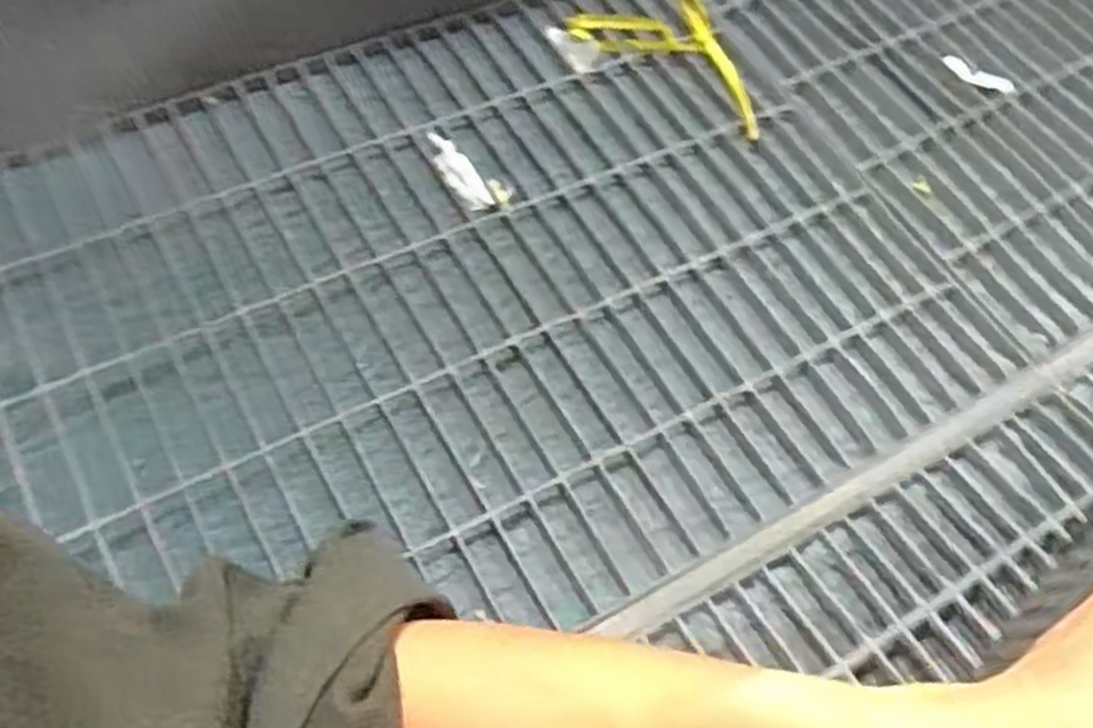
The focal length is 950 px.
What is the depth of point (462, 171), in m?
1.302
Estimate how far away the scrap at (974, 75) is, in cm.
153.1
